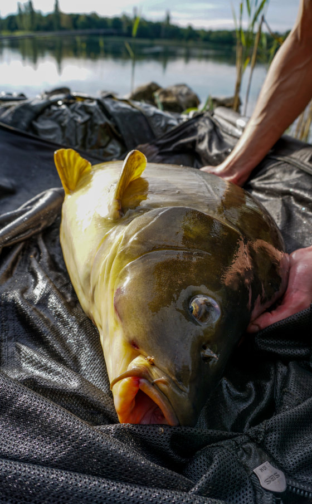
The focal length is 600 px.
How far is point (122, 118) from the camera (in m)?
1.600
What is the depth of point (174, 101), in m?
3.181
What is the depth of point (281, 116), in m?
1.244
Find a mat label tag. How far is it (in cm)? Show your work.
Pixel: (271, 477)
Opposite edges: (258, 466), (284, 490)
Apparent span = sqrt((284 - 258)^2 + (490 - 466)^2) = 35 px
Real span: about 4.0 cm
Distance from the camera = focal length * real span / apparent span = 600 * 4.0 / 35 = 68.6 cm
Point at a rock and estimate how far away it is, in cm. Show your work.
Pixel: (176, 98)
Opposite edges: (155, 97), (199, 99)
Apparent span = sqrt((199 - 155)^2 + (99 - 97)^2) = 44 px
Real span: about 24.3 cm
Distance from the camera = focal length * real span / apparent span = 600 * 24.3 / 44 = 331.4 cm
